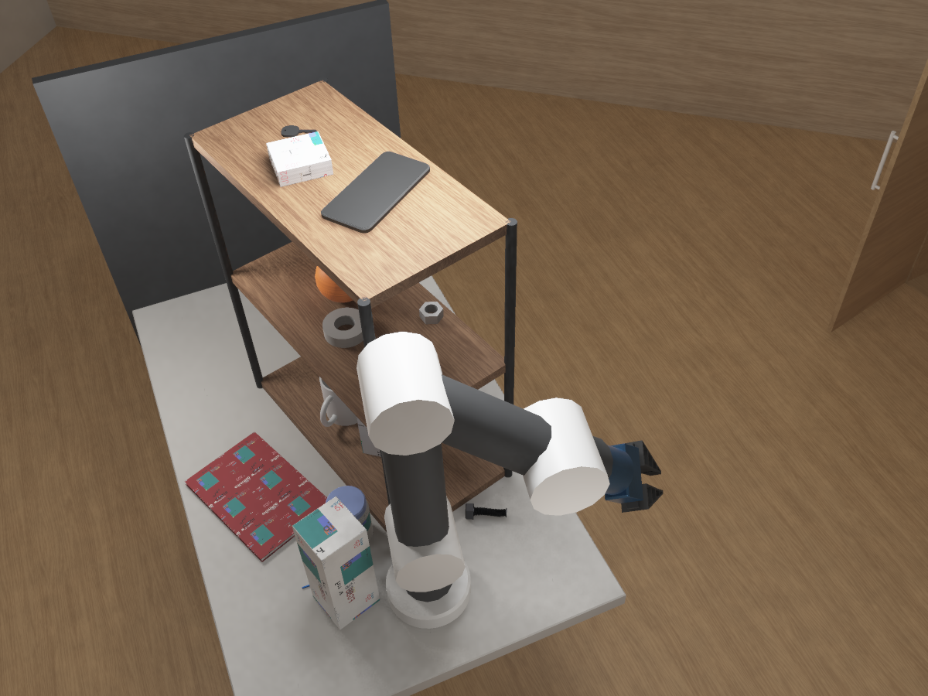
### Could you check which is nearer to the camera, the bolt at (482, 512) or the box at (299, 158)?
box

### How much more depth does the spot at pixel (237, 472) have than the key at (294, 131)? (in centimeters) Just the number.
26

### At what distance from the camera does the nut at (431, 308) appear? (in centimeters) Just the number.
144

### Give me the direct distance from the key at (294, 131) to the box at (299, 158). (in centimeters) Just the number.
10

